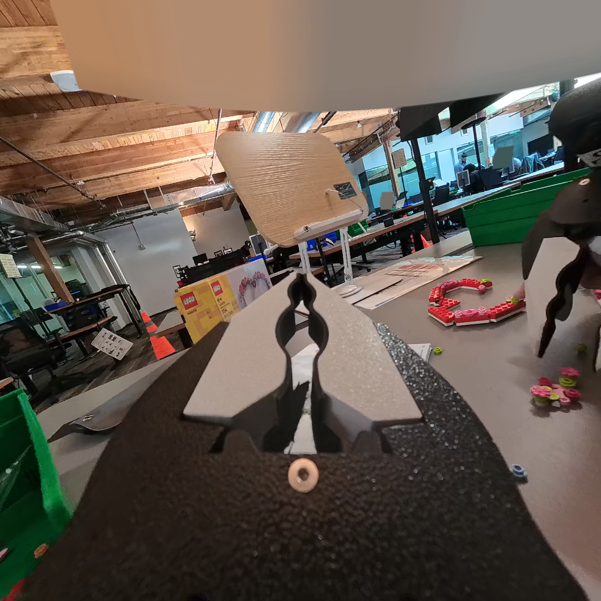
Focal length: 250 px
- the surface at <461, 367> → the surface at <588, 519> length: 128 mm
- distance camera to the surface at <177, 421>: 63 mm
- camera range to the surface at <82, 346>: 4844 mm
